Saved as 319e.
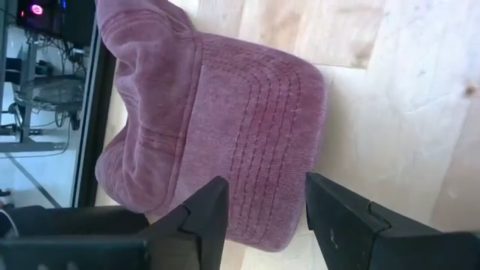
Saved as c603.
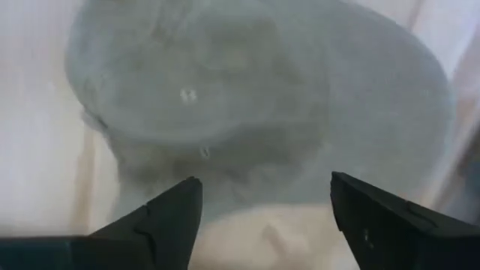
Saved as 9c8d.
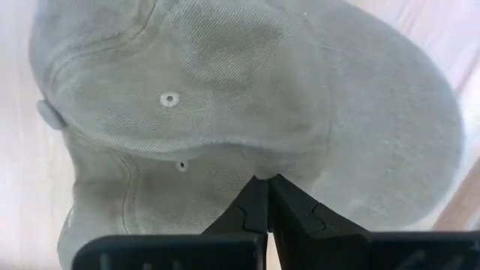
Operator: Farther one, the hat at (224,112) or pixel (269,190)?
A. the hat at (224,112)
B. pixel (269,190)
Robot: A.
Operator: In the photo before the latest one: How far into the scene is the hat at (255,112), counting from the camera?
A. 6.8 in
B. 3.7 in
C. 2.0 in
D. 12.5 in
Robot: A.
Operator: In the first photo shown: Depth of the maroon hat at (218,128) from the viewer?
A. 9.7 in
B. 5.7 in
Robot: B.
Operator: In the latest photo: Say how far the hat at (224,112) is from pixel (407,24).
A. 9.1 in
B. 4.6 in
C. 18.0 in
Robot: B.
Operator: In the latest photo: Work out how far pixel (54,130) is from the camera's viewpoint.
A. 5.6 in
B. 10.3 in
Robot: A.
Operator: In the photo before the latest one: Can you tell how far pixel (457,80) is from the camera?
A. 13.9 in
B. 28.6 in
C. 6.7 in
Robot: C.
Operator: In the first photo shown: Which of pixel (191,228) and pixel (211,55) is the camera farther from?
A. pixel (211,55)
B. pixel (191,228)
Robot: A.
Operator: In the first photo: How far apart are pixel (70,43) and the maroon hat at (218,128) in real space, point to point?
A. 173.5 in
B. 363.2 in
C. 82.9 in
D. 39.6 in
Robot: C.
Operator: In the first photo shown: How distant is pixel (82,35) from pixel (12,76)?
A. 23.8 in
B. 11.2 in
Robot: A.
